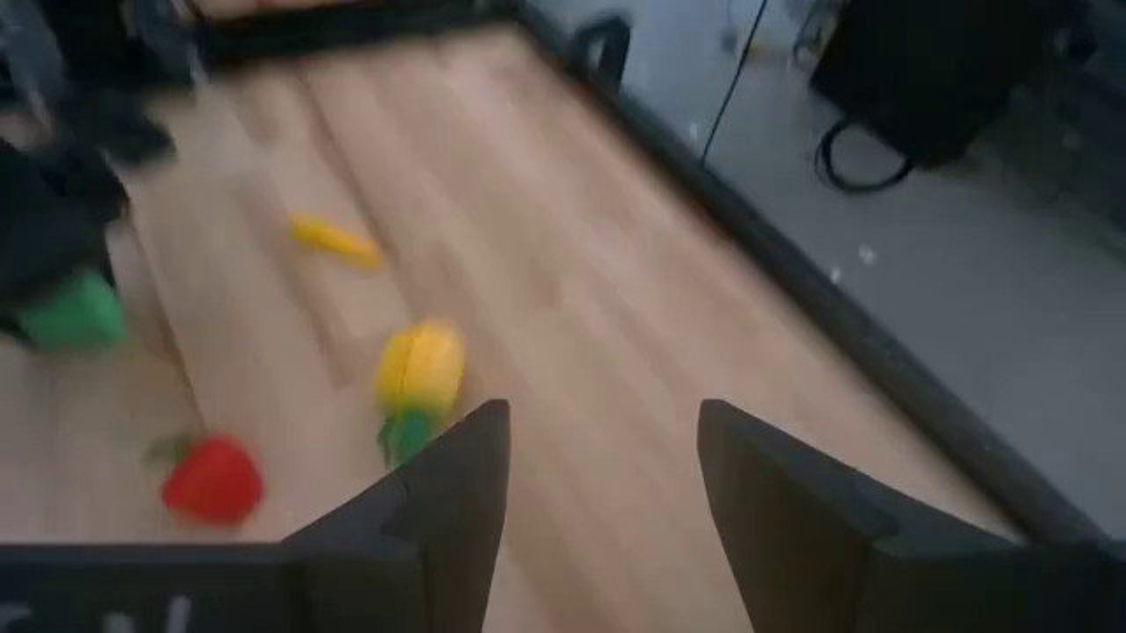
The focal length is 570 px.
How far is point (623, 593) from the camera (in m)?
0.300
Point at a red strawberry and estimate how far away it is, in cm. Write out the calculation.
Location: (213, 486)
Edges: (184, 461), (251, 509)
Span in the image = sqrt((251 - 184)**2 + (509 - 461)**2) = 82 px
True span ~ 4.0 cm
Depth = focal length * true span / span in the image = 570 * 4.0 / 82 = 27.8 cm
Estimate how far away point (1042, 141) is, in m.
2.245
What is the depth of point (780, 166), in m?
1.952
